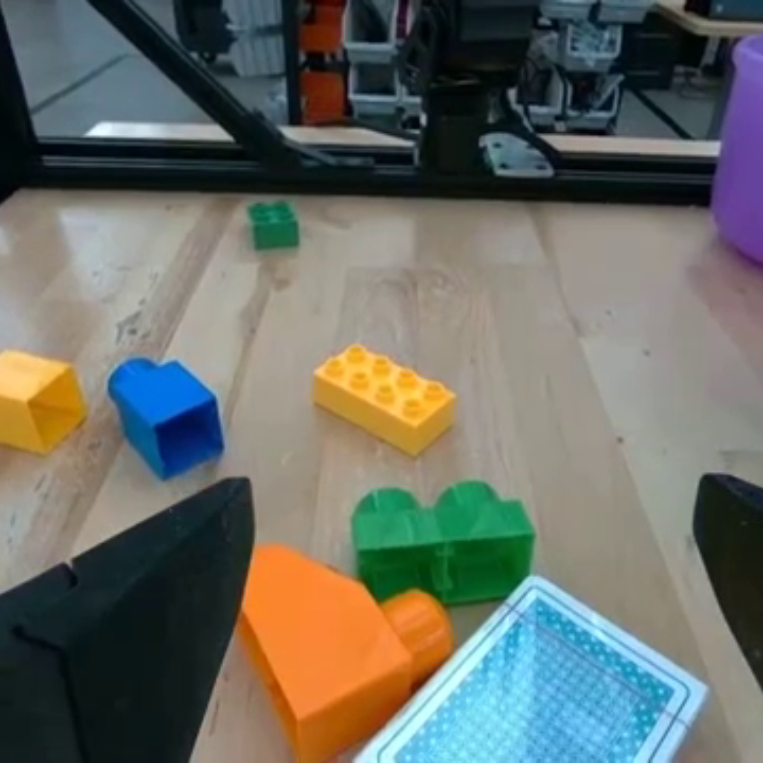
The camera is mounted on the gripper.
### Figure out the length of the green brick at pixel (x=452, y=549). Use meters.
0.062 m

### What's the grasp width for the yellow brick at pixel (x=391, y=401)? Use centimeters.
3.4 cm

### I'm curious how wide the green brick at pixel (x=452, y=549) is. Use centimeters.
3.8 cm

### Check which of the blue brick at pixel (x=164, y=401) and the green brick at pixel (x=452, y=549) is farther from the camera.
the blue brick

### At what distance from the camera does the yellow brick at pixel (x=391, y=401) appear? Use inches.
12.5 in

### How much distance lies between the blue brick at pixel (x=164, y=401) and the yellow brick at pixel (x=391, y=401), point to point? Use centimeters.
9.9 cm

